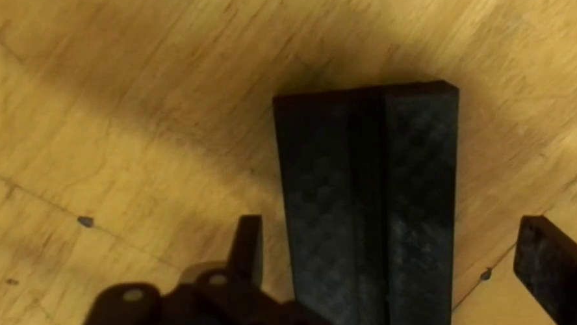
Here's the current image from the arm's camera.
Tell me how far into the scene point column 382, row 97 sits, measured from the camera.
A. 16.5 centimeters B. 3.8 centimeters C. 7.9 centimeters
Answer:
A.
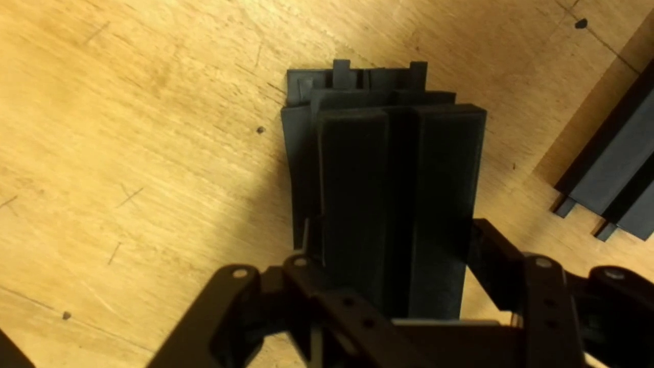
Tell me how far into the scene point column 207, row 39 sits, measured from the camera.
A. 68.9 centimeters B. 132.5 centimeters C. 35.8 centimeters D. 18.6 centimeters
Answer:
D.
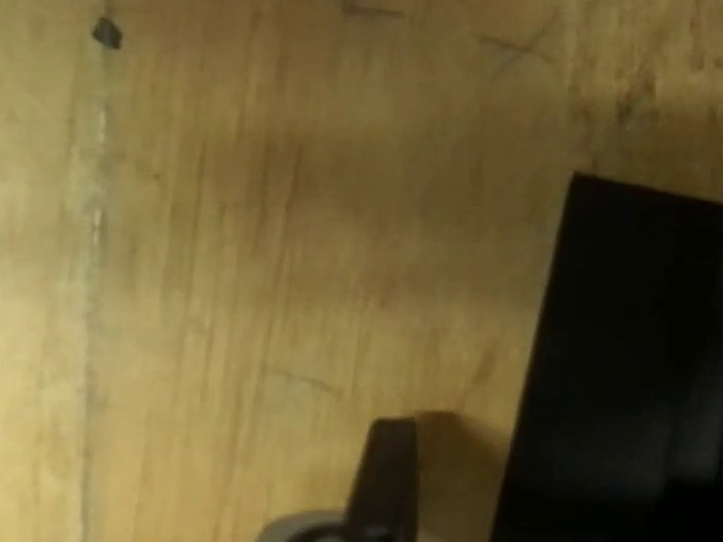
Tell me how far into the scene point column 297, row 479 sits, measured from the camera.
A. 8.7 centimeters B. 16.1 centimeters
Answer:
B.
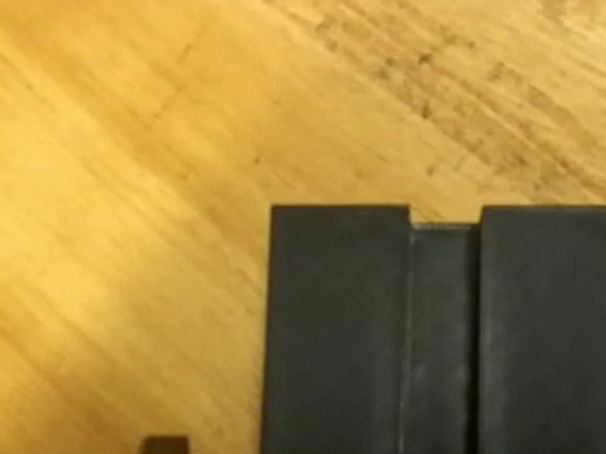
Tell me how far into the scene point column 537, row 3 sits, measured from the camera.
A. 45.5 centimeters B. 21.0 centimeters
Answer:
B.
